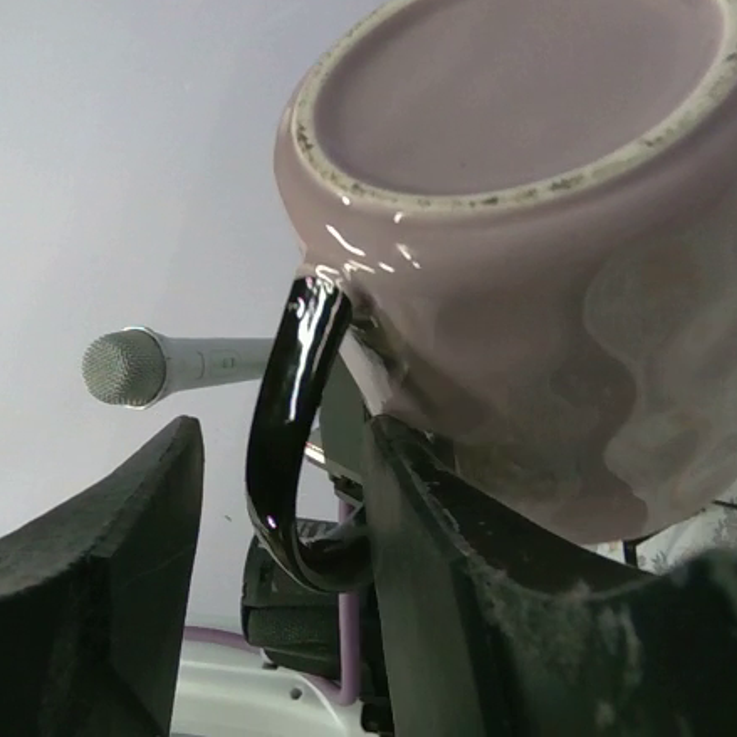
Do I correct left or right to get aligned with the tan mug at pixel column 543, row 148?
Hmm, right.
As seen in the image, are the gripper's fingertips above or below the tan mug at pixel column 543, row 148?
In the image, the gripper's fingertips are below the tan mug at pixel column 543, row 148.
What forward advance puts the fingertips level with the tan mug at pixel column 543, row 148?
The tan mug at pixel column 543, row 148: 0.4 in.
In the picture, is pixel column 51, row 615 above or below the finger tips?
In the picture, pixel column 51, row 615 is below the finger tips.
